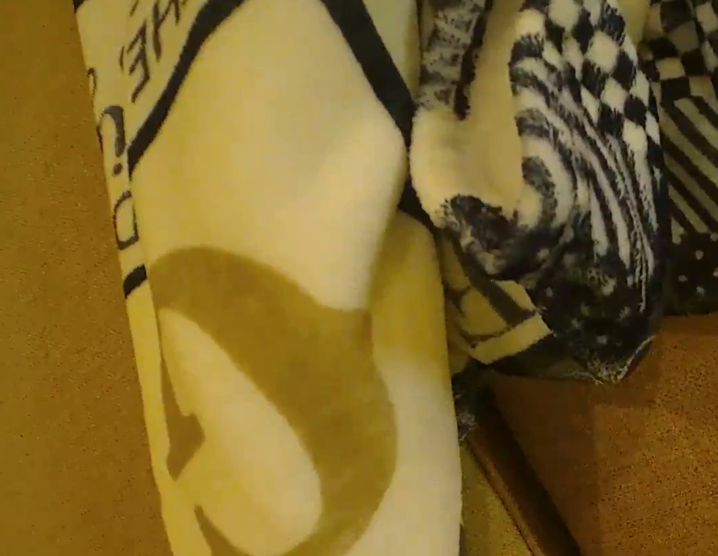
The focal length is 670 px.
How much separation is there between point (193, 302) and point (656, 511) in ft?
0.66

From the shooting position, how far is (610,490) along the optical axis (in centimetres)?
26.8

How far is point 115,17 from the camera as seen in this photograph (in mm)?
381

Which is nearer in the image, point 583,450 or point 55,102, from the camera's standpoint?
point 583,450

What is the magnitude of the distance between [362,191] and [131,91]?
105mm

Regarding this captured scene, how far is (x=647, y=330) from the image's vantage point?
0.660ft

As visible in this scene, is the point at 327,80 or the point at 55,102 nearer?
the point at 327,80

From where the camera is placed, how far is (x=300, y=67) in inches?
8.10

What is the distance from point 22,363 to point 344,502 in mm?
307

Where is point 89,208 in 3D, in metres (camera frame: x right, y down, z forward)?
(-0.158, -0.042, 0.418)

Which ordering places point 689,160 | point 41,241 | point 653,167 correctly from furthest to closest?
1. point 41,241
2. point 689,160
3. point 653,167

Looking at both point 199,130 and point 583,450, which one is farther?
point 583,450

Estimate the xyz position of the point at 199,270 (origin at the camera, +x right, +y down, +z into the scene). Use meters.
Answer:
(-0.052, -0.003, 0.228)

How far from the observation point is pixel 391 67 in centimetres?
21.9

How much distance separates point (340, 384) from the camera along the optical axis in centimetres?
21.7

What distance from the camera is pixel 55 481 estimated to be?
0.43m

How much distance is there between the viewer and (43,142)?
443 millimetres

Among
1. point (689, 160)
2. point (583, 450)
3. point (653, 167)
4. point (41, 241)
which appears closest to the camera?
point (653, 167)

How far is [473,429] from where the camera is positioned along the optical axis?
319mm

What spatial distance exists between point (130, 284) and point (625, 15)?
252 mm

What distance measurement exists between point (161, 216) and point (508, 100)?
12.2 centimetres

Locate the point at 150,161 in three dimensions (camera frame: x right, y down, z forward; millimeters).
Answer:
(-71, -40, 244)

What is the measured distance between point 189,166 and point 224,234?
0.97 inches
